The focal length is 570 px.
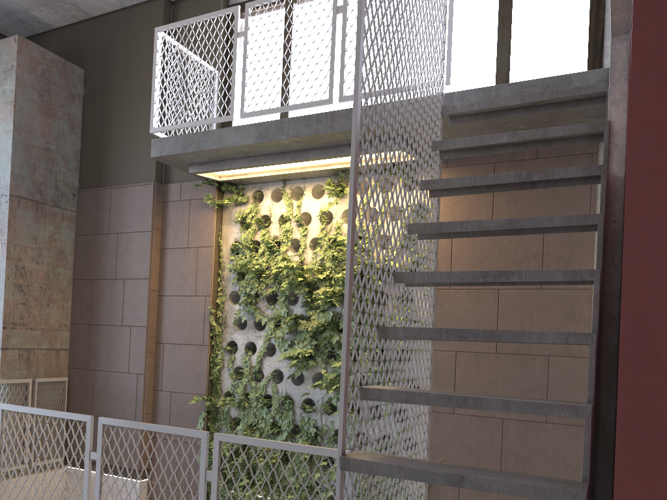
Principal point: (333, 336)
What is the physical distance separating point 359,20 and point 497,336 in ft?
5.05

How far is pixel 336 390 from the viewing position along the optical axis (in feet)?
17.0

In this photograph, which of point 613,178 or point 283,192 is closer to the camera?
point 613,178

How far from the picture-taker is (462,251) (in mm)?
4598

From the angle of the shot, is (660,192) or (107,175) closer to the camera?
(660,192)

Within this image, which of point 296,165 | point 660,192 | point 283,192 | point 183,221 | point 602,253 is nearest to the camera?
point 660,192

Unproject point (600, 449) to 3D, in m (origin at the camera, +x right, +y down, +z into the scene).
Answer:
(1.42, 0.61, 3.05)

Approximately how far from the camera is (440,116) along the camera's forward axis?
3688mm

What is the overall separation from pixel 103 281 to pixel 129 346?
82 centimetres

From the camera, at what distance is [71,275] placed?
6.49m

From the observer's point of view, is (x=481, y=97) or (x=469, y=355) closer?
(x=481, y=97)

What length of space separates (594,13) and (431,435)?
3.51 metres

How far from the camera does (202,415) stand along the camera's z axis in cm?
574

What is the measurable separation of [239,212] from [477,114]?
2.72 metres

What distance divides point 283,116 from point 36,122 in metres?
2.68

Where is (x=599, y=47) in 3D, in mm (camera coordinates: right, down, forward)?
(2029, -2199, 4356)

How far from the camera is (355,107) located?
2.53 m

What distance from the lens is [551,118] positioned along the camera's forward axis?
12.5 feet

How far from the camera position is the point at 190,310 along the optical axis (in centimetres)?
588

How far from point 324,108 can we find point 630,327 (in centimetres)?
470

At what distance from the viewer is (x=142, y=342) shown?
19.7ft

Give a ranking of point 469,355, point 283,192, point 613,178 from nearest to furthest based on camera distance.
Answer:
1. point 613,178
2. point 469,355
3. point 283,192

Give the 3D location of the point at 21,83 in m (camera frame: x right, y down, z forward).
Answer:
(-3.21, -2.61, 5.88)
